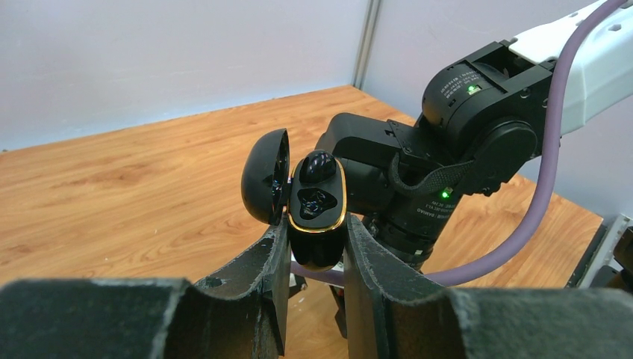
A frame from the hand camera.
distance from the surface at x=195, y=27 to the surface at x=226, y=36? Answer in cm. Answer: 6.7 cm
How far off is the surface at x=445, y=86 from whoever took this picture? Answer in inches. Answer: 8.8 in
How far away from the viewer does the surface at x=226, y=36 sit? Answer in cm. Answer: 67.7 cm
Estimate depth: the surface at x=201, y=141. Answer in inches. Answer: 24.5 in
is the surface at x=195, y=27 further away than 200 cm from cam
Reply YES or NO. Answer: NO
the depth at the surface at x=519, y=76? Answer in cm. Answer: 19.4 cm
